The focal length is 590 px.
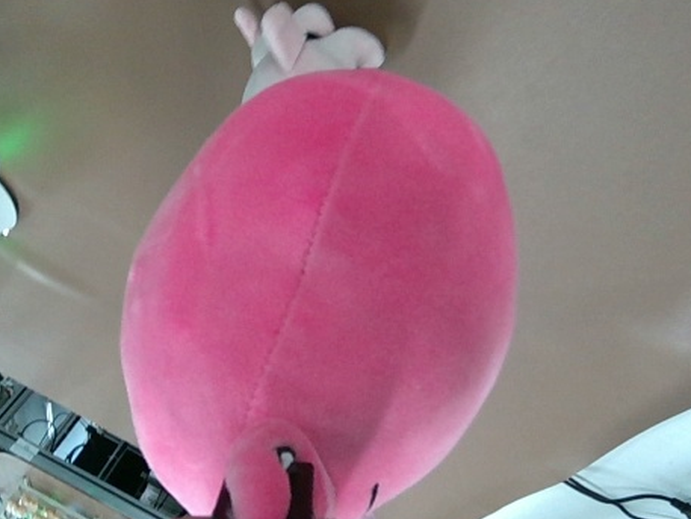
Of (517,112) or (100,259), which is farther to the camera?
(100,259)

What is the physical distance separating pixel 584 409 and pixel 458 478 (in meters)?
0.318

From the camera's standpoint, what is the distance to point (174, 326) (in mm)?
155

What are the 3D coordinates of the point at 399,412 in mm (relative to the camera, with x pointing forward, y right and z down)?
(157, 15, 41)

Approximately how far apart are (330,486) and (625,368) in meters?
0.654

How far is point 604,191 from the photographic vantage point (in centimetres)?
56.4

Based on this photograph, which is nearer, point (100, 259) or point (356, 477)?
point (356, 477)

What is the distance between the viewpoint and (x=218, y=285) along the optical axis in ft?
0.514

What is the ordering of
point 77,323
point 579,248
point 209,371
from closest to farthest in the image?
point 209,371, point 579,248, point 77,323

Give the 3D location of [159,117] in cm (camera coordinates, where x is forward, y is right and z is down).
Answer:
(68.9, -22.0, -16.7)

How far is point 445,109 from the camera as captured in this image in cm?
19.3

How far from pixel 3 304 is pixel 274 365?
124.9 cm

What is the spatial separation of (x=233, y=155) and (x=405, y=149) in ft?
0.167

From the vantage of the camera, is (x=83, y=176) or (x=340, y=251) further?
(x=83, y=176)

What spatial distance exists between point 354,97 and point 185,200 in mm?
60

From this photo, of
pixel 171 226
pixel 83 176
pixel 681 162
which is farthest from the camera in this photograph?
pixel 83 176

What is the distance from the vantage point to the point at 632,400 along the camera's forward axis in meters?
0.734

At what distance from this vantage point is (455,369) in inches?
6.57

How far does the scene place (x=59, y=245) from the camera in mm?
955

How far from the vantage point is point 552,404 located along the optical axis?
79.2 centimetres

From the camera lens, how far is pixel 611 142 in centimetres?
53.2

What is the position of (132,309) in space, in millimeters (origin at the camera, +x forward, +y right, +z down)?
(166, -62, 14)

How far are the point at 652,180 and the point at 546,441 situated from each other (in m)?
0.454
